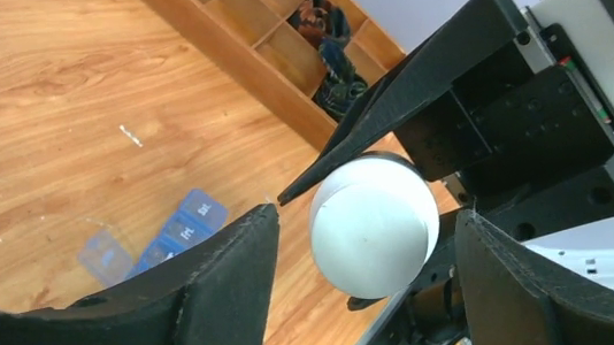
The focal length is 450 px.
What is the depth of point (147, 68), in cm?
45.9
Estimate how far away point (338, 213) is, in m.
0.146
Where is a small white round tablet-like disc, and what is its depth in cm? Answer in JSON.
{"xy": [374, 215], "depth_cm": 14.6}
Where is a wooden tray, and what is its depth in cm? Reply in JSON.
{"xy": [233, 13], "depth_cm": 56.2}
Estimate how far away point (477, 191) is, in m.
0.227
